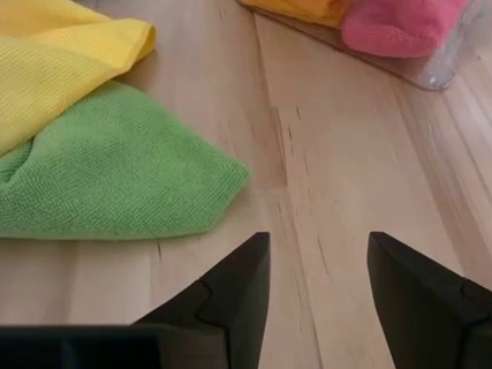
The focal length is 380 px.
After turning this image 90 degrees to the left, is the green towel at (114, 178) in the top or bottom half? Bottom.
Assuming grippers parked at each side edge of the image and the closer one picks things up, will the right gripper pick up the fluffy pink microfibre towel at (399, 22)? Yes.
